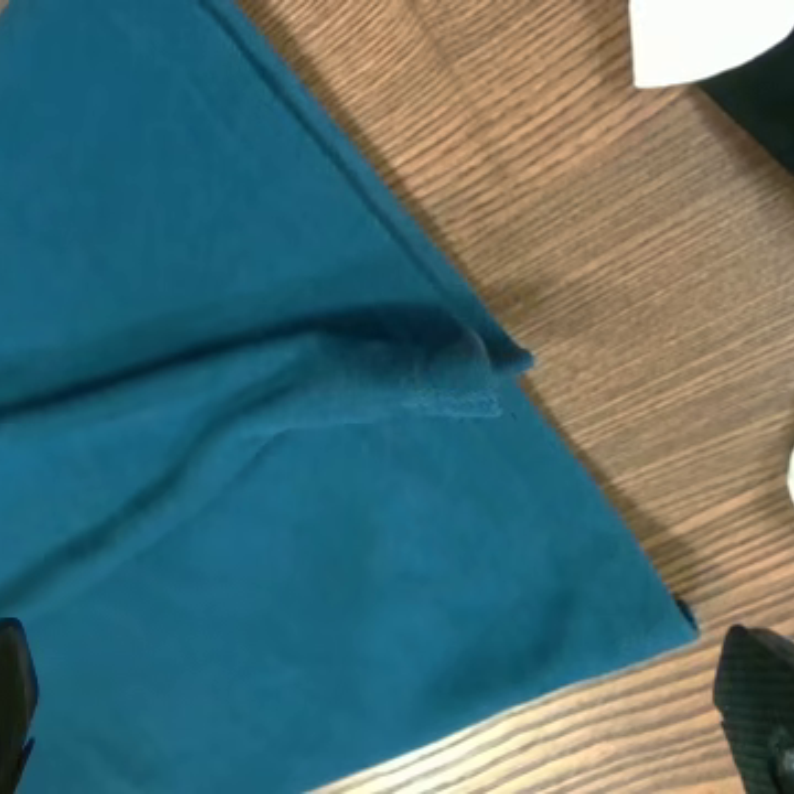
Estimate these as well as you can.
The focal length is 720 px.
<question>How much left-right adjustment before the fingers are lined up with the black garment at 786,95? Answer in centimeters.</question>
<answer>right 10.5</answer>
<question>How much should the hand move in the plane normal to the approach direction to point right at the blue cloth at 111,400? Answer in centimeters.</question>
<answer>left 10.6, then down 4.3</answer>
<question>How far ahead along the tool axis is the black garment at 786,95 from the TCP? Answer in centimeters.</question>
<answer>13.5</answer>
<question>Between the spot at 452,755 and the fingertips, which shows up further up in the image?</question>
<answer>the fingertips</answer>
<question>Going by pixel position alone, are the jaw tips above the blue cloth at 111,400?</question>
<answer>no</answer>
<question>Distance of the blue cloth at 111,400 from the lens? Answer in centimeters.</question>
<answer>27.0</answer>
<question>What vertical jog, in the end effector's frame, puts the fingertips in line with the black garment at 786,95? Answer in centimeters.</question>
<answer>up 6.5</answer>
